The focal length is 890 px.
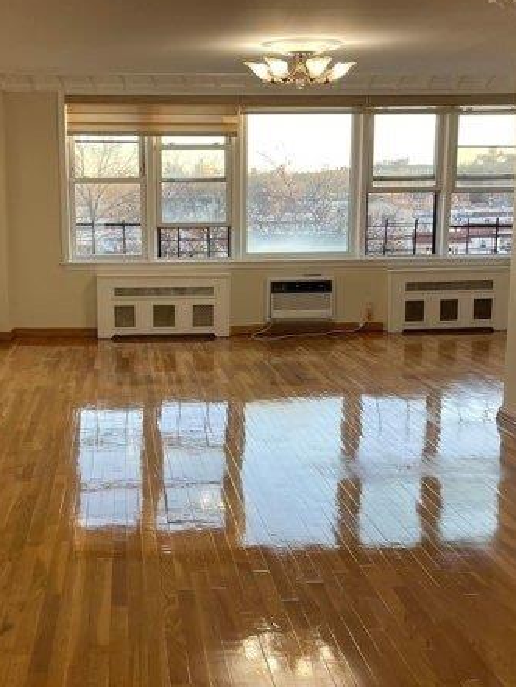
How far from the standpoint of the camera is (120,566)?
11.6ft

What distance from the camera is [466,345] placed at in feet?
30.5

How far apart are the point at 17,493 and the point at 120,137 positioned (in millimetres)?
5841

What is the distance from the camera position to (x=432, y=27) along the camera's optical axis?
6.68 metres

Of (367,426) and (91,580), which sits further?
(367,426)

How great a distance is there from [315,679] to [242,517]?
1454 millimetres

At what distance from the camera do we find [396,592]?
336cm

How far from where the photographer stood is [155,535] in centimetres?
389

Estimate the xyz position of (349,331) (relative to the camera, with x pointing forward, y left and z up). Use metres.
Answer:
(9.93, -1.01, 0.14)

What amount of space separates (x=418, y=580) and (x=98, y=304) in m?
6.36

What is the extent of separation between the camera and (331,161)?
9899 mm

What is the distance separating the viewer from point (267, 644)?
9.62 feet

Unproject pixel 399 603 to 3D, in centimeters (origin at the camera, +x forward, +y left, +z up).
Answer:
(327, -52, -95)

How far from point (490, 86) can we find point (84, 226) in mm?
4601

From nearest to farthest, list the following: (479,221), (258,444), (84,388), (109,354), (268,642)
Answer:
(268,642), (258,444), (84,388), (109,354), (479,221)

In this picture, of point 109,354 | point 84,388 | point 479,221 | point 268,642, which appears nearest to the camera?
point 268,642

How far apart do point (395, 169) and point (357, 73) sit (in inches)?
47.7

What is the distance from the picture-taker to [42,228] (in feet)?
30.3

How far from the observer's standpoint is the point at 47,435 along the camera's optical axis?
550cm

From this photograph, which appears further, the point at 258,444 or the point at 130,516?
the point at 258,444

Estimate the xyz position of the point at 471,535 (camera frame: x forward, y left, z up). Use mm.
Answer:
(3989, -941, -851)

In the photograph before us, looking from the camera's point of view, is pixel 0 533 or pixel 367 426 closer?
pixel 0 533

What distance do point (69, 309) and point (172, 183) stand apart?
5.78ft
